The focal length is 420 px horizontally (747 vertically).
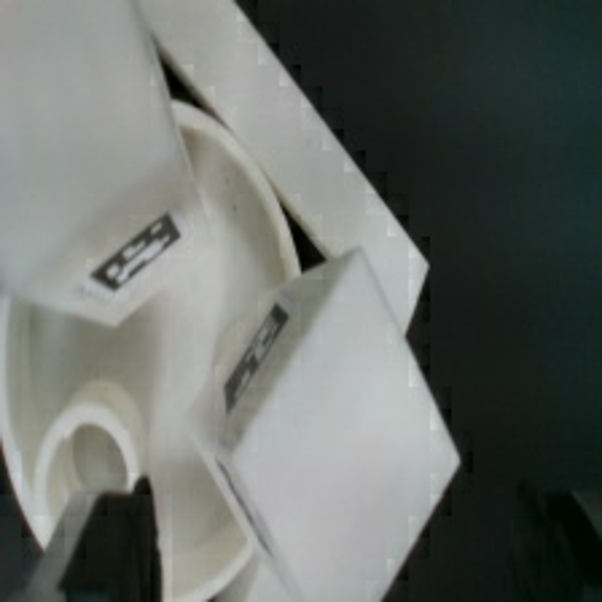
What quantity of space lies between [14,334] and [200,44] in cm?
8.3

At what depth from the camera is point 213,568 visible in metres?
0.154

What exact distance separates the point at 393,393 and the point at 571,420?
18.1cm

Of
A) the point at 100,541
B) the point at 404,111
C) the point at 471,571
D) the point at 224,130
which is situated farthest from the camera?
the point at 471,571

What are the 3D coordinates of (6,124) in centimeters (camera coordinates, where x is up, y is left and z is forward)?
(1.7, 5.3, 7.5)

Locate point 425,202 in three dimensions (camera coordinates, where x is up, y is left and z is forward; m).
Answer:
(0.024, -0.055, 0.193)

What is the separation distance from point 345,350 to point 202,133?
81 mm

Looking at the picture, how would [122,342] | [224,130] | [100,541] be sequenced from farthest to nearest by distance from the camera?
[122,342] → [224,130] → [100,541]

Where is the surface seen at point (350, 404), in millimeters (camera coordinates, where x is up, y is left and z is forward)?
(-12, -9, 86)

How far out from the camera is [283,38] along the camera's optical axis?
0.173 metres

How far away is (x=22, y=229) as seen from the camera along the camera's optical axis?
3.12 inches

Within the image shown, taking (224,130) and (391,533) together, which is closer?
(391,533)

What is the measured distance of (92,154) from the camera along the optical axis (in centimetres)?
8.0

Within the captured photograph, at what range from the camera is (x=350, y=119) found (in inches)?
7.16

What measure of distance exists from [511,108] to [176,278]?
15.7 centimetres

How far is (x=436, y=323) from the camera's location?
19.9 cm

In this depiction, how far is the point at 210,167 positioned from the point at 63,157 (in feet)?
0.277

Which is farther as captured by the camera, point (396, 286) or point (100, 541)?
point (396, 286)

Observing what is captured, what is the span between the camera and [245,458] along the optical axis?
0.082 metres

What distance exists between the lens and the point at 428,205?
193 millimetres

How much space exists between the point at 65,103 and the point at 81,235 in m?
0.014

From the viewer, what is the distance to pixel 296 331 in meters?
0.090

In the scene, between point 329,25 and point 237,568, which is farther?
point 329,25
